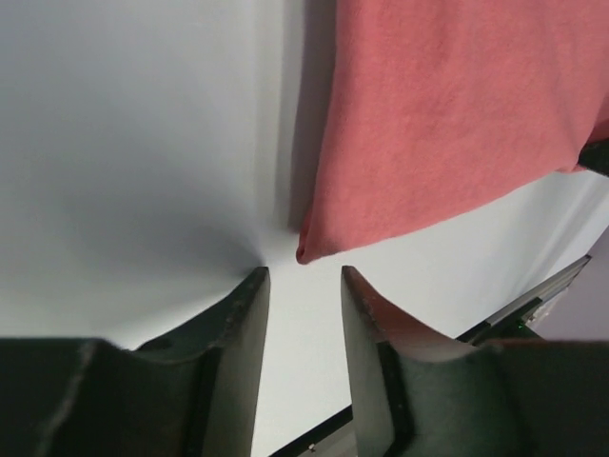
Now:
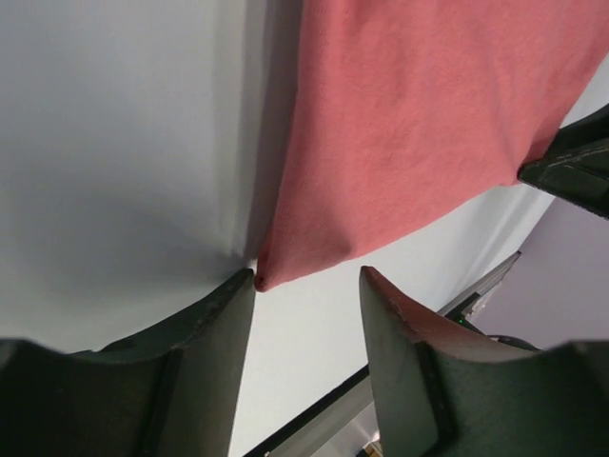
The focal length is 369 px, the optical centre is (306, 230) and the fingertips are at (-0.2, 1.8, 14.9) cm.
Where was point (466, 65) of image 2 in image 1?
[518, 28]
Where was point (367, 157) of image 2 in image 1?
[409, 124]
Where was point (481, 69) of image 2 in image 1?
[537, 34]
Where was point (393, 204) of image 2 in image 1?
[439, 179]
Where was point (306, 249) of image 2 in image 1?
[348, 221]
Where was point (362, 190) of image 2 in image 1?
[404, 161]
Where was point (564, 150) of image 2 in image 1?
out of view
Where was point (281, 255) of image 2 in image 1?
[322, 224]
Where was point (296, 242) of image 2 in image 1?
[337, 212]
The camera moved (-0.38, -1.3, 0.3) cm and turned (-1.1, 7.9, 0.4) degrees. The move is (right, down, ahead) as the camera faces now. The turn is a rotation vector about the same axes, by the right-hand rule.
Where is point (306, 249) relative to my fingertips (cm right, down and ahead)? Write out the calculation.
Same point in image 1: (348, 221)
Lens distortion: small
With the camera's turn undone = (348, 221) rotated by (1.1, -7.9, -0.4) degrees = (297, 214)
Shift in y = 214 - 249 = -35 px
Pixels from centre = 214 - 230 = -16 px
Depth = (focal length * move down - pixels from centre * move ahead) / shift = (369 * (-1.3) - (-16) * 0.3) / (-35) = (-479.7 - (-4.8)) / (-35) = -474.9 / (-35) = 13.6 cm
Right of the camera = (x - centre x) * depth / focal length = (306 - 306) * 13.6 / 369 = 0.0 cm
Down from the camera = (y - centre y) * depth / focal length = (249 - 230) * 13.6 / 369 = 0.7 cm
From the fingertips = (right, down, depth) - fingertips = (0.0, 0.7, 13.6) - (-0.2, 1.8, 14.9) = (0.2, -1.1, -1.3) cm
If I closed now, would that point be between the fingertips? maybe
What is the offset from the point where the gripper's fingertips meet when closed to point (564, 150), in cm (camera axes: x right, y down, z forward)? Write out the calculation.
Same point in image 1: out of view, so can't triangulate
Depth by eye: about 27.2 cm
Right of the camera: about 19.4 cm
Down from the camera: about -5.9 cm
From the fingertips = (right, down, depth) - fingertips = (19.4, -5.9, 27.2) - (-0.2, 1.8, 14.9) = (19.6, -7.7, 12.3) cm
If I closed now, would that point be between the fingertips? no
